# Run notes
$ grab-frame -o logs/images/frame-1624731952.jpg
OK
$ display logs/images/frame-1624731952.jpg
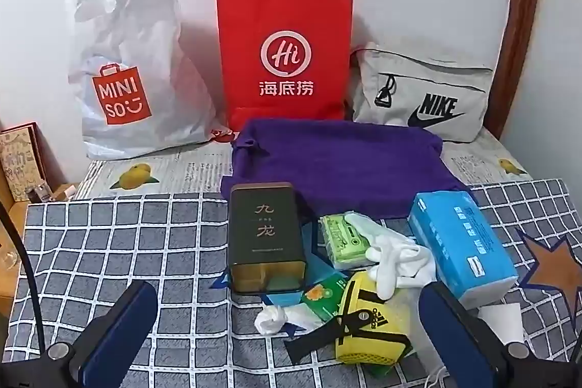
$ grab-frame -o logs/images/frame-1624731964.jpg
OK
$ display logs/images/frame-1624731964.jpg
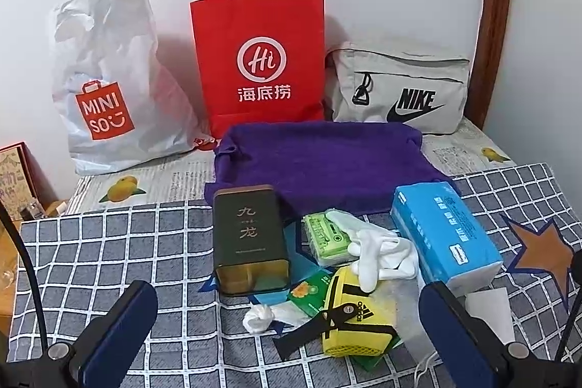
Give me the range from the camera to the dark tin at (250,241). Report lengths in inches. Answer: 13
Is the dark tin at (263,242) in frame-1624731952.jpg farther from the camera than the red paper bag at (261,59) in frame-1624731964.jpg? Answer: Nope
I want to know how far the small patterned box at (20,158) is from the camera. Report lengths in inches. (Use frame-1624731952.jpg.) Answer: 24
